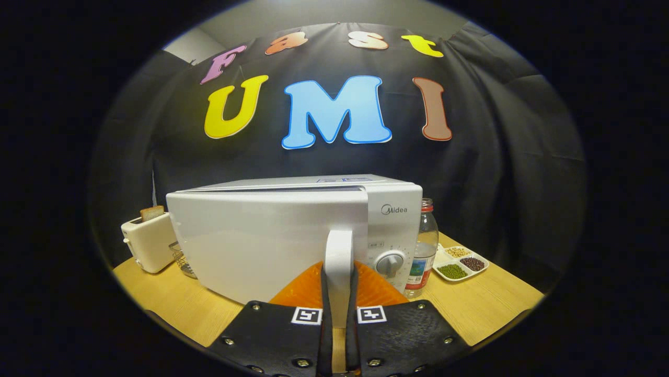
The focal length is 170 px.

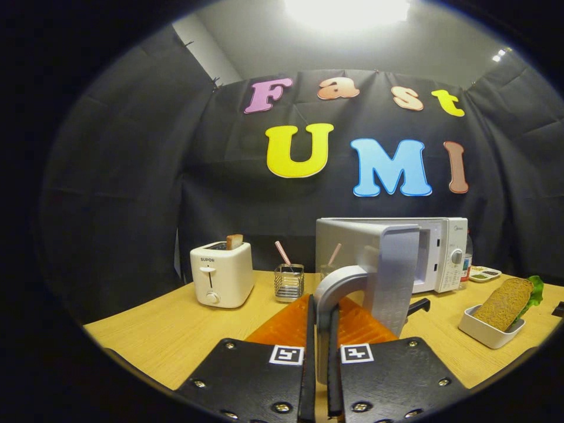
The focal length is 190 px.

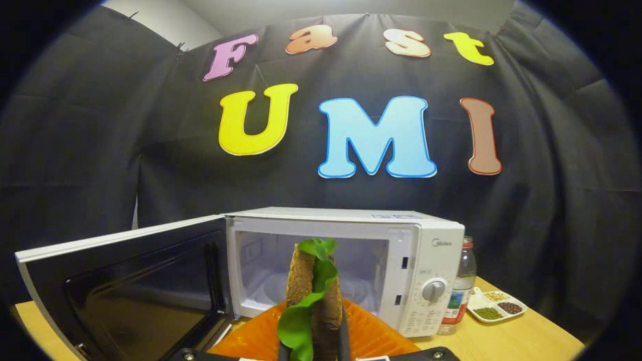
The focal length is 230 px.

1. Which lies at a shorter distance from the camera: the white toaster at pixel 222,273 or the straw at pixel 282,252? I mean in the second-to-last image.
The white toaster.
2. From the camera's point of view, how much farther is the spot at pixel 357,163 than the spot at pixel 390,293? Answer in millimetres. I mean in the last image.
Approximately 339 mm.
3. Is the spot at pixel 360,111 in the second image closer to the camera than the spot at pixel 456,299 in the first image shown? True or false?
False.
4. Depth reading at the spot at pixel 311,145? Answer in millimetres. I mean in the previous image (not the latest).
Approximately 797 mm.
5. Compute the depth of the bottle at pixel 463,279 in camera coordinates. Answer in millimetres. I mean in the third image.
Approximately 284 mm.
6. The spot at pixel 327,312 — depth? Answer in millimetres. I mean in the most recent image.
Approximately 95 mm.
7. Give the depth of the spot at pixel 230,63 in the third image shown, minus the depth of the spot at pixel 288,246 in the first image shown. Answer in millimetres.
727 mm.
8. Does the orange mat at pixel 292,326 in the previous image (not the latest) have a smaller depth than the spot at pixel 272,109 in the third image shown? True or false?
True.
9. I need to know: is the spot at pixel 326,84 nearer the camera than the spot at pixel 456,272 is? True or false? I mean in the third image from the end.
False.
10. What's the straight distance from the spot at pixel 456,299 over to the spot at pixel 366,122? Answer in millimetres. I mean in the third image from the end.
Approximately 573 mm.
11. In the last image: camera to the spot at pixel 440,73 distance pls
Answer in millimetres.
Approximately 657 mm.
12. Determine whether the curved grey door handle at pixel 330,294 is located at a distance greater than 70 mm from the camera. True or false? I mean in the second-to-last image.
True.
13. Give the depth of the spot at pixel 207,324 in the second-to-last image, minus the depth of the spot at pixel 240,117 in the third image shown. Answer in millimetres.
-426 mm.
